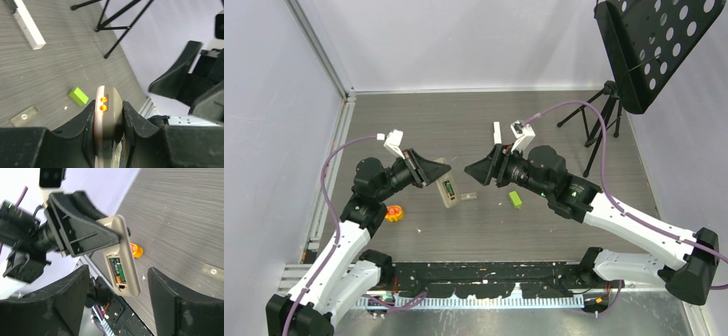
which one closer to camera, the surface at 59,202 or the surface at 66,295?
Answer:
the surface at 66,295
How far off is the remote near 123,243 from the battery near 116,268? (in m)
Answer:
0.045 m
From the camera, how far is the surface at 202,224? (in m)
Answer:
0.385 m
Has the surface at 151,309 got more than 0.9 m of space between it and the camera? (Y/N)
Answer:
N
Is the battery near 116,268 more remote from the camera than the surface at 207,259? (Y/N)
Answer:
N
